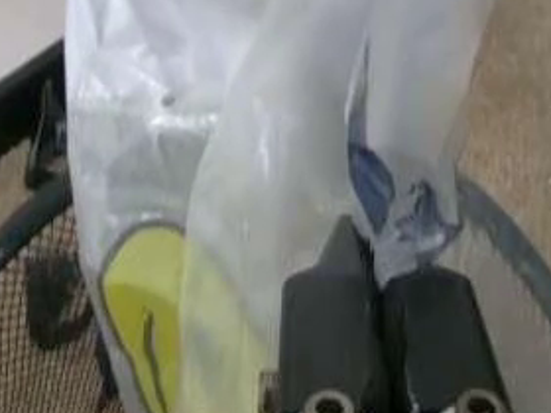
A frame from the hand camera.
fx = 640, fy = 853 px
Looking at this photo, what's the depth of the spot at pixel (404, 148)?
The estimated depth of the spot at pixel (404, 148) from the camera is 131 mm.
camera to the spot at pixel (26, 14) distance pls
The spot at pixel (26, 14) sits 566 mm from the camera.
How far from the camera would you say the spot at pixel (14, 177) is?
Judging by eye, the spot at pixel (14, 177) is 616 mm from the camera.
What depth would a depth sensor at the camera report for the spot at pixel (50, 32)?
Relative to the camera, the spot at pixel (50, 32) sits at a depth of 592 mm.
